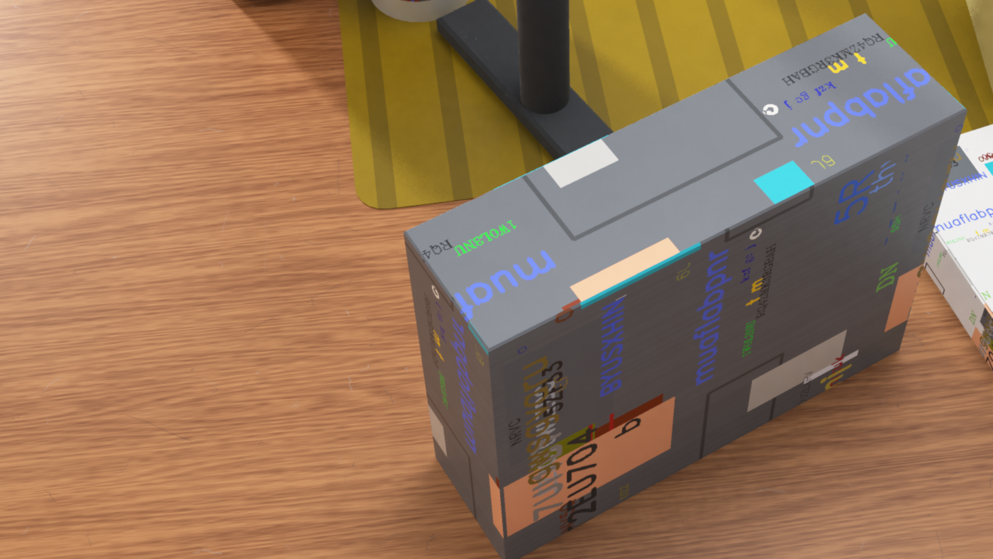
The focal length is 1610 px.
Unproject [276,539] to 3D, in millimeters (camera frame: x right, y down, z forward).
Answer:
(-93, 110, 678)

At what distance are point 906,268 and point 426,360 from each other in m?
0.20

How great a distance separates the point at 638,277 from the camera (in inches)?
21.82

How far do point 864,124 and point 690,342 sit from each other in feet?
0.34

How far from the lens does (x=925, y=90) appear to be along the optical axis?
59.9cm

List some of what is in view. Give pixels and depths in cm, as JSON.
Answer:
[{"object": "box", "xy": [678, 281], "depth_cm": 57.1}]

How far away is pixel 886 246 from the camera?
2.096ft

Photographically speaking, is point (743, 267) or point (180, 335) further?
point (180, 335)

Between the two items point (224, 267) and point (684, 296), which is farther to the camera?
point (224, 267)

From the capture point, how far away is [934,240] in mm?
728

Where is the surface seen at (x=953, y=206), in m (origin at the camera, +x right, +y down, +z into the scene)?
(0.208, -0.033, 0.733)

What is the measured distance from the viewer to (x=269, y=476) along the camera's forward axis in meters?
0.70

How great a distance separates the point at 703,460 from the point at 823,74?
0.592ft

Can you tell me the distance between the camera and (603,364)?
58.6 cm

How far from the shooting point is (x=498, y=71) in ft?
2.68

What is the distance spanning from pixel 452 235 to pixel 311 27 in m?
0.33

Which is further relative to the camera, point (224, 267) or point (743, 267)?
point (224, 267)

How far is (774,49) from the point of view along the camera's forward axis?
0.83 m
